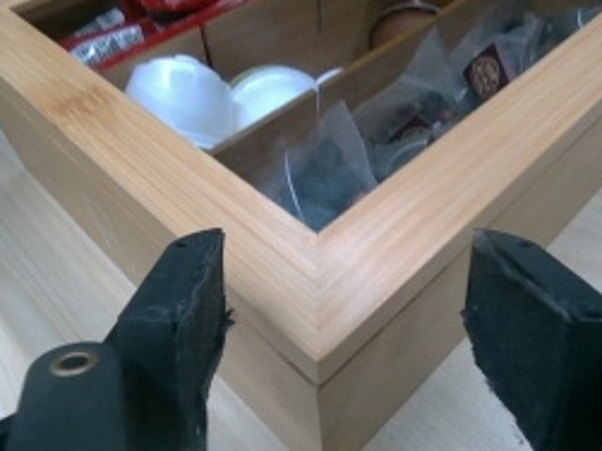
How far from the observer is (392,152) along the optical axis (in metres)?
0.209

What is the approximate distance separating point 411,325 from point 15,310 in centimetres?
17.2

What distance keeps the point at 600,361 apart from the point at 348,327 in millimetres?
49

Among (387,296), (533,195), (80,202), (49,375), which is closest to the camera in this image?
(49,375)

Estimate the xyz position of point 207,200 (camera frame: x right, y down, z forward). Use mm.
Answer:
(-24, -6, 134)

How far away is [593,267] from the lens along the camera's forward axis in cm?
21.8

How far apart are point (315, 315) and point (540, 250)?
0.150ft

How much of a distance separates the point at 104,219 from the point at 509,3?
0.676 ft

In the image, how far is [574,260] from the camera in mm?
221

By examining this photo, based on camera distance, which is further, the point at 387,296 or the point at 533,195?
the point at 533,195

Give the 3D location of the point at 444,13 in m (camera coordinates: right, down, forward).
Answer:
(0.060, -0.089, 0.218)

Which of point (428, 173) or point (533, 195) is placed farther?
point (533, 195)

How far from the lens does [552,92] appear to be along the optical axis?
15.7 cm

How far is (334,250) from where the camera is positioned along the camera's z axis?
12.0 centimetres

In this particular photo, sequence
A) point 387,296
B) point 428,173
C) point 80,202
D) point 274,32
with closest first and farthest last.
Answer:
point 387,296, point 428,173, point 80,202, point 274,32

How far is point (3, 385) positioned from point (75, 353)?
0.531 feet

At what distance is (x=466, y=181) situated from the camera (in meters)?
0.133

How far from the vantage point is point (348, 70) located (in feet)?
0.632

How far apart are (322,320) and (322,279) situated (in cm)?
1.1

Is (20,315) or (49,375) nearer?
(49,375)

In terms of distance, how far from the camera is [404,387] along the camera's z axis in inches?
6.70

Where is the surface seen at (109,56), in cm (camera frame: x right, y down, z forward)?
(-7.8, -6.9, 21.3)

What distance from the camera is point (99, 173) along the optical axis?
0.152 metres
